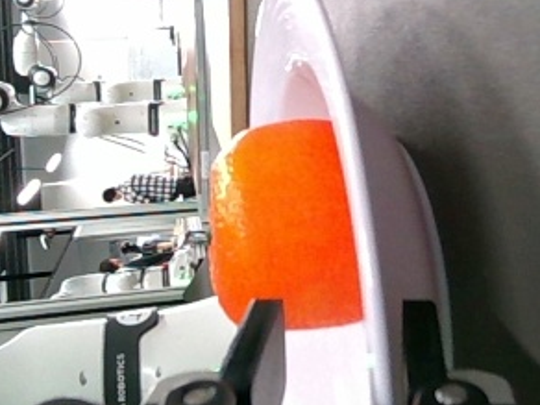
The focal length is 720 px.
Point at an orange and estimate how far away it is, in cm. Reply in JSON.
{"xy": [282, 235], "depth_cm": 19.1}
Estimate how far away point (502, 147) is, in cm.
15.9
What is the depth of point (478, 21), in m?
0.17
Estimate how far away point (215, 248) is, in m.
0.21
